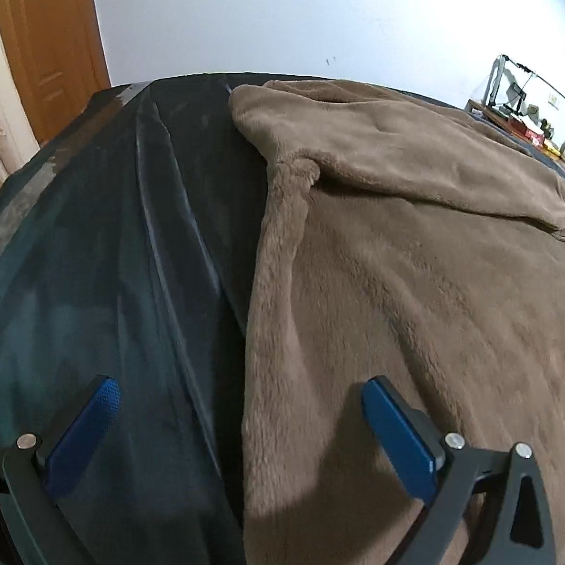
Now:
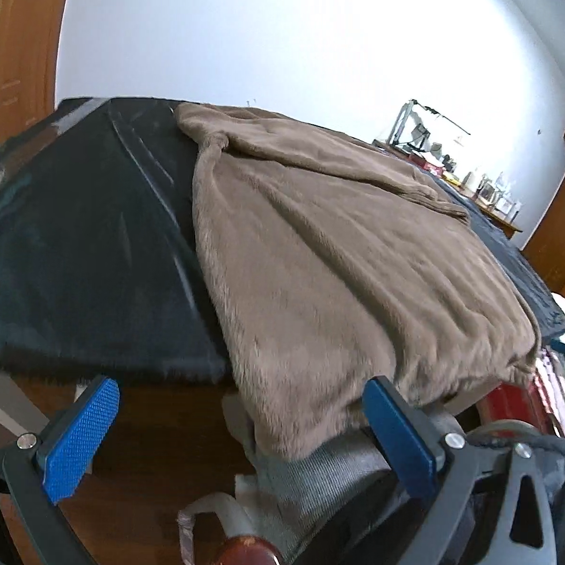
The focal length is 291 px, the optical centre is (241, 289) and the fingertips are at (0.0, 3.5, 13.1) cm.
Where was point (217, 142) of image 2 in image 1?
[300, 183]
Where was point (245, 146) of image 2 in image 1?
[349, 175]
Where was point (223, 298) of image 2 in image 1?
out of view
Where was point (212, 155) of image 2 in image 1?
[292, 225]
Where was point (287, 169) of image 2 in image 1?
[419, 213]
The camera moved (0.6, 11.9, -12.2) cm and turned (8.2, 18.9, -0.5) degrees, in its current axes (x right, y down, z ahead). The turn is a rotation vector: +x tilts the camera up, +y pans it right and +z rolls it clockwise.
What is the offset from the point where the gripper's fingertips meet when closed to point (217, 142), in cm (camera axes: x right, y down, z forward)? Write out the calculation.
Same point in image 1: (300, 183)
Lens distortion: too large to triangulate
Depth ~ 27.9 cm
Right of the camera ~ -2.5 cm
Down from the camera ~ -15.6 cm
From the fingertips = (right, down, depth) - fingertips = (-2.5, -15.6, 27.9) - (0.0, 3.5, 13.1) = (-2.5, -19.1, 14.8) cm
Between the fingers? no
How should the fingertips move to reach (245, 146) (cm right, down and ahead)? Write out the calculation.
Same point in image 1: (349, 175)
Lens distortion: too large to triangulate
Depth ~ 30.6 cm
Right of the camera ~ 0.4 cm
Down from the camera ~ -16.4 cm
From the fingertips = (right, down, depth) - fingertips = (0.4, -16.4, 30.6) - (0.0, 3.5, 13.1) = (0.4, -19.9, 17.5) cm
Between the fingers? no
